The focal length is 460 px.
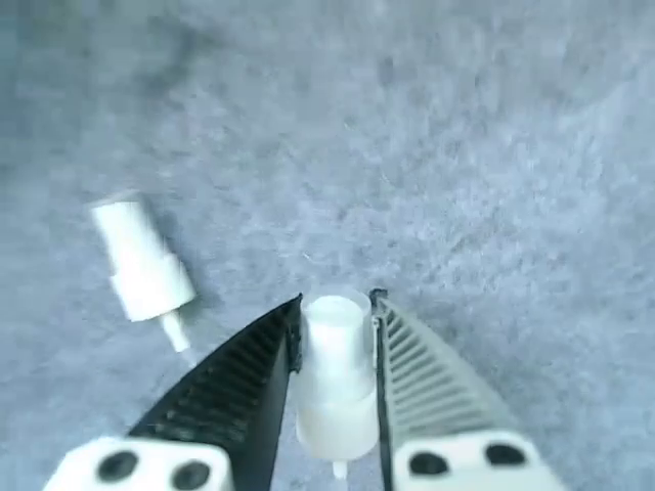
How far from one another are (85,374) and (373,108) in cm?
15.3

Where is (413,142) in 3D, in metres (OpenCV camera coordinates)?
(0.025, -0.031, 0.136)

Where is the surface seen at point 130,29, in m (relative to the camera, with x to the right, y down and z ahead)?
(-0.055, -0.061, 0.130)

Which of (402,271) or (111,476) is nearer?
(111,476)

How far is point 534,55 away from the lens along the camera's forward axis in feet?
0.403

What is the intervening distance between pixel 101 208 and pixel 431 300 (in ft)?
0.366

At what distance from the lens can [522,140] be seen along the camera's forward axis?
133 millimetres

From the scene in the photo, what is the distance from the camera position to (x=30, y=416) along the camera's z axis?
200 millimetres

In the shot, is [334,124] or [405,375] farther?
[334,124]

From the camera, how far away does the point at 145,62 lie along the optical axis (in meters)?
0.134

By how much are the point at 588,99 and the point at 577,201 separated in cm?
2.9

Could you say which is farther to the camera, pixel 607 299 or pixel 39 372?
pixel 39 372

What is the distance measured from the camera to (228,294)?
165mm

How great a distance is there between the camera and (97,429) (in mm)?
198

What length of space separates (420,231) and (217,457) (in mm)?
95

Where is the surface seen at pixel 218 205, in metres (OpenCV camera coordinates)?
(-0.036, -0.014, 0.151)

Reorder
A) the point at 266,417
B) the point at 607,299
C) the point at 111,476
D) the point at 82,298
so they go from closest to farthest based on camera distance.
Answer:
the point at 111,476 < the point at 266,417 < the point at 607,299 < the point at 82,298

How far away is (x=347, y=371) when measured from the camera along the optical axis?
12.3cm

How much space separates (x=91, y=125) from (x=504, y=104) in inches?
4.85

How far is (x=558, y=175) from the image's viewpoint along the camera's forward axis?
5.35 inches

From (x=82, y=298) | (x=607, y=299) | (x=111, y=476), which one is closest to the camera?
(x=111, y=476)

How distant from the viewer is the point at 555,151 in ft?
0.437
